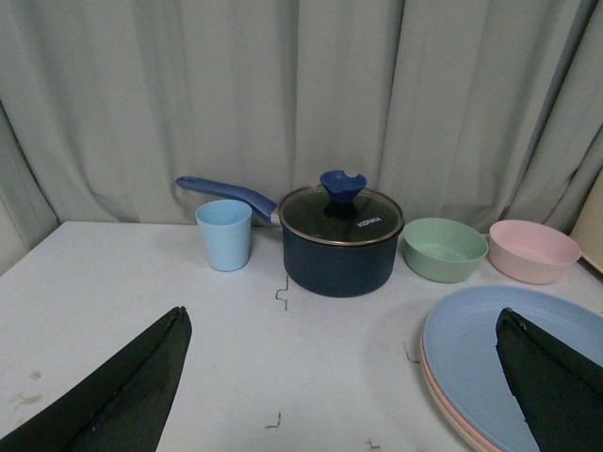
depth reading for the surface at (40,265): 54.8 centimetres
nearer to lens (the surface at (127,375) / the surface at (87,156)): the surface at (127,375)
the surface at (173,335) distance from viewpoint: 8.9 centimetres
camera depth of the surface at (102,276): 52.9 centimetres
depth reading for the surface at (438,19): 44.1 centimetres
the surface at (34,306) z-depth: 47.6 centimetres
